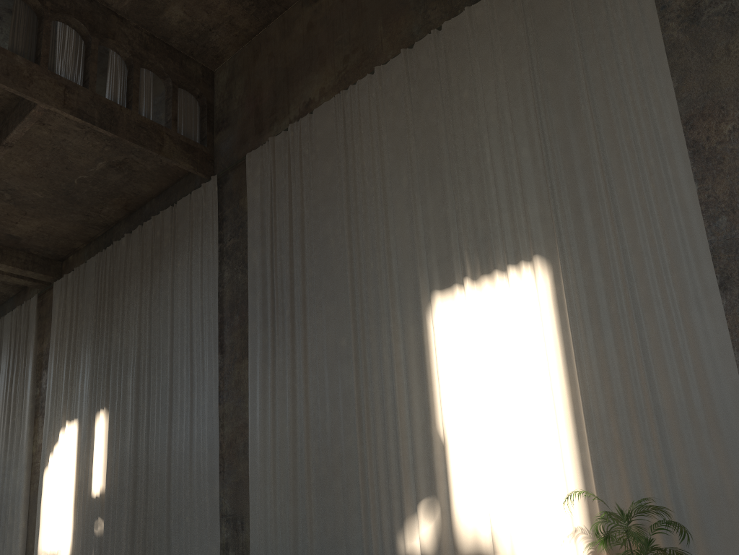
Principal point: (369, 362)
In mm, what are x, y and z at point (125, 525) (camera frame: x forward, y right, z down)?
(13530, -5212, 3459)

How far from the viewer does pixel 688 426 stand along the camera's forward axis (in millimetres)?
6630

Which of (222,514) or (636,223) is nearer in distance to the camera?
(636,223)

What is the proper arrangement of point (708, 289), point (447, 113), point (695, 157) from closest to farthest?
1. point (708, 289)
2. point (695, 157)
3. point (447, 113)

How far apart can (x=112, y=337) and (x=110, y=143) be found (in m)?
4.51

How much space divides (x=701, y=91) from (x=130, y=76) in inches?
418

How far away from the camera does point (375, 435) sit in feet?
30.7

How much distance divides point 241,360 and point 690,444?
802 cm

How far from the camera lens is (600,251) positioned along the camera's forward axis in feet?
24.9

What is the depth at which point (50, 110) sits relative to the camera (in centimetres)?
1215

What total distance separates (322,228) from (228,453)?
451cm

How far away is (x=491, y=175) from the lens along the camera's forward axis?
882 cm

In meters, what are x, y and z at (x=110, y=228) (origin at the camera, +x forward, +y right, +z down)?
(16.67, -6.80, -3.53)

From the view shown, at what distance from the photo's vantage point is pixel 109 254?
16103 millimetres

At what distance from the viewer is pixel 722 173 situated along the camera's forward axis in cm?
696

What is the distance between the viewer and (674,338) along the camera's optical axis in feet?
22.5

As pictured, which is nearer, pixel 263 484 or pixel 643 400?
pixel 643 400

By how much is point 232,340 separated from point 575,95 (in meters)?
7.45

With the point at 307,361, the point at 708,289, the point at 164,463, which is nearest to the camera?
the point at 708,289

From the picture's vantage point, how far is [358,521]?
30.8 ft

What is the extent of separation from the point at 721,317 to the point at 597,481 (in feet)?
7.10

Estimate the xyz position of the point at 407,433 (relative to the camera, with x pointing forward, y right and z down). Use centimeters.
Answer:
(908, 54, 100)

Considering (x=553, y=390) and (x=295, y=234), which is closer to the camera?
(x=553, y=390)
